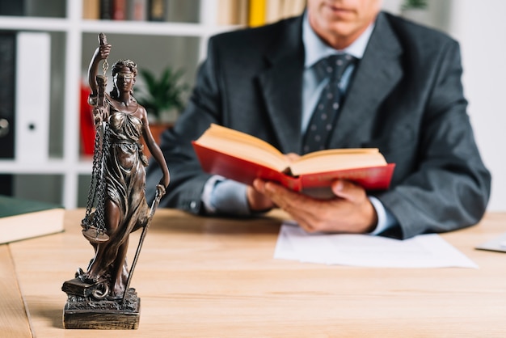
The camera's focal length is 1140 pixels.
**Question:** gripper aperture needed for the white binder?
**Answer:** 8 cm, roughly.

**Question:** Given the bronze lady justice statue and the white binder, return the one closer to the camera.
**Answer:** The bronze lady justice statue, I think.

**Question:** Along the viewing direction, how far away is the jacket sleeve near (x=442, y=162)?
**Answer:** The camera is 208 cm from the jacket sleeve near (x=442, y=162).

